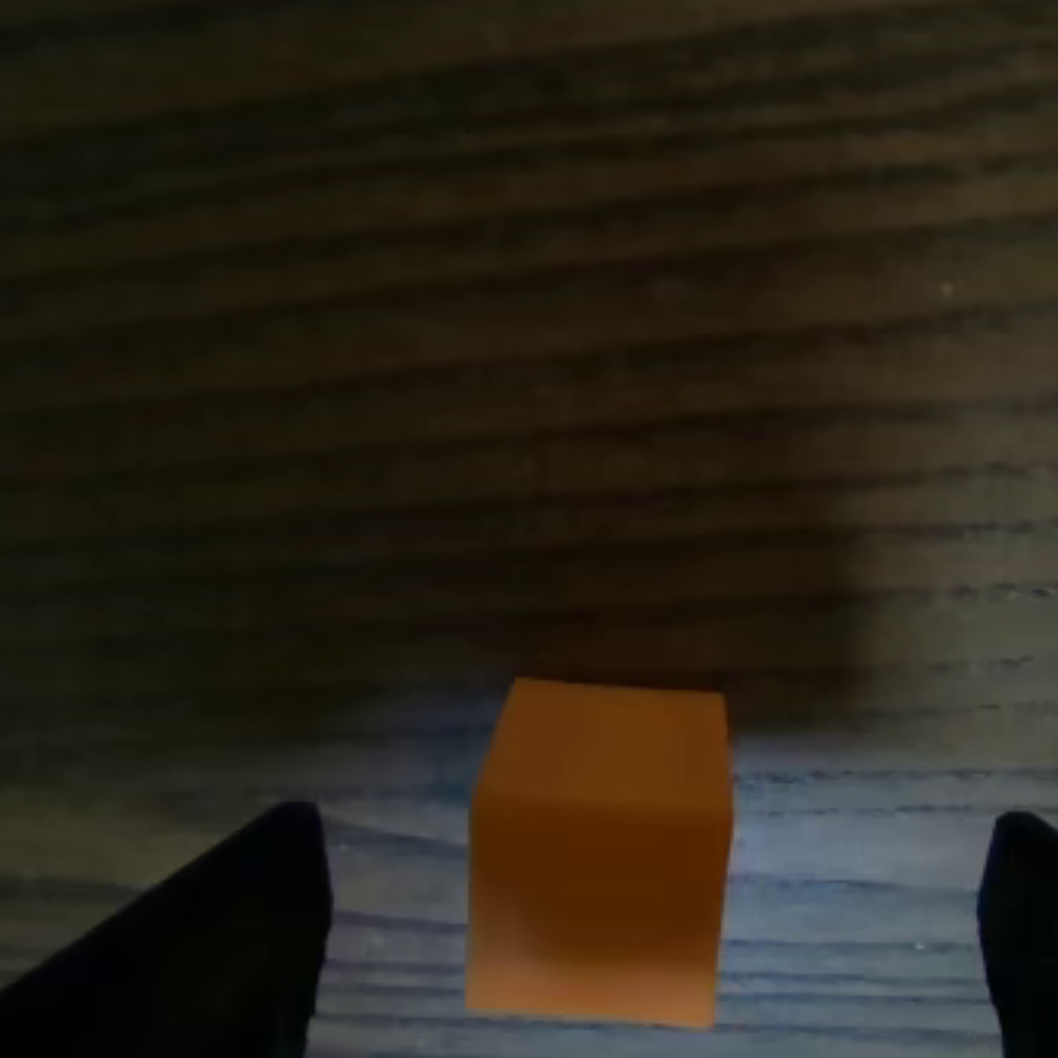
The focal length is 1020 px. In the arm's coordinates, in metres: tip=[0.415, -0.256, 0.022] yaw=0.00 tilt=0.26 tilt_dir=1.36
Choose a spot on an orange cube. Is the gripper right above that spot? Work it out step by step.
Orange cube: at (607, 781)
Spot straight below the gripper: (645, 873)
Gap right in the picture ≈ -0.004 m
Gap up in the picture ≈ 0.008 m
Picture right, in the arm's axes = (cos(yaw), sin(yaw)) = (cos(0.00), sin(0.00)) = (1.000, 0.000)
Picture up, in the arm's axes = (-sin(yaw), cos(yaw)) = (0.000, 1.000)
Move = gap right × picture right + gap up × picture up = -0.004 × (1.000, 0.000) + 0.008 × (0.000, 1.000) = (-0.004, 0.008) m
New position = tip + move = (0.415, -0.256) + (-0.004, 0.008) = (0.411, -0.248) m
Length of the move = √((-0.004)² + 0.008²) = 0.009 m
Lined up (within 0.02 m)? 0.009 < 0.02, so yes
